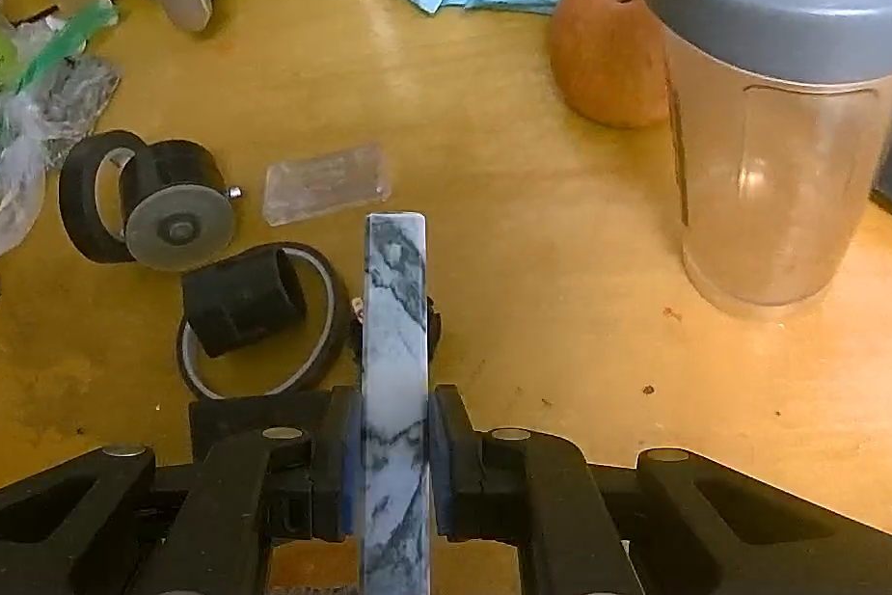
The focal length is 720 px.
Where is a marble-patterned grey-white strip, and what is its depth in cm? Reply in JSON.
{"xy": [394, 368], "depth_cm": 13.4}
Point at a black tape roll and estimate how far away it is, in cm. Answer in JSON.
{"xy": [336, 299], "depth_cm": 32.9}
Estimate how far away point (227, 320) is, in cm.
31.3
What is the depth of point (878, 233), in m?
0.265
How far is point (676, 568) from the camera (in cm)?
7.1
